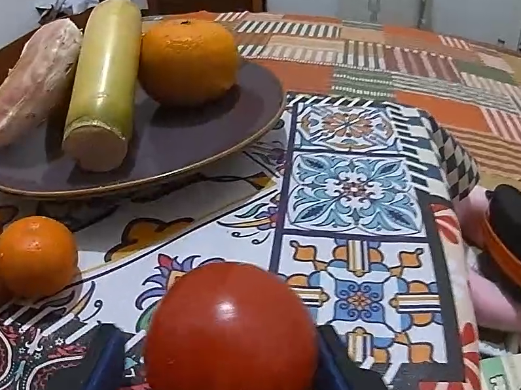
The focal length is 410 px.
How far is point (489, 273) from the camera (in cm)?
33.3
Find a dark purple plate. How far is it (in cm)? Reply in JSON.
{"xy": [172, 144], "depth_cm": 22.0}
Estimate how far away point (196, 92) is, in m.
0.23
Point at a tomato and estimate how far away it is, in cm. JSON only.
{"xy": [230, 341], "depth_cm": 9.3}
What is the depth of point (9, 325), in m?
0.15
